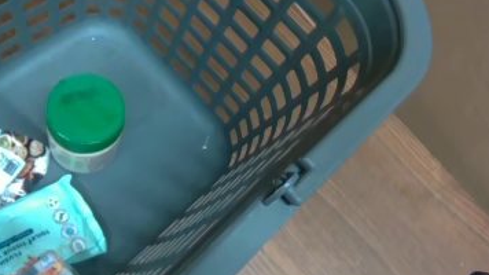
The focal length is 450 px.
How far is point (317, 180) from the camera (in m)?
0.210
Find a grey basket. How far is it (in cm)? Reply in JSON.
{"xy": [228, 2], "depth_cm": 39.1}
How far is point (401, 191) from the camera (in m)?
0.554
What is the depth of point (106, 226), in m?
0.430
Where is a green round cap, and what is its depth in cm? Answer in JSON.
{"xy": [85, 114], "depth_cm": 37.6}
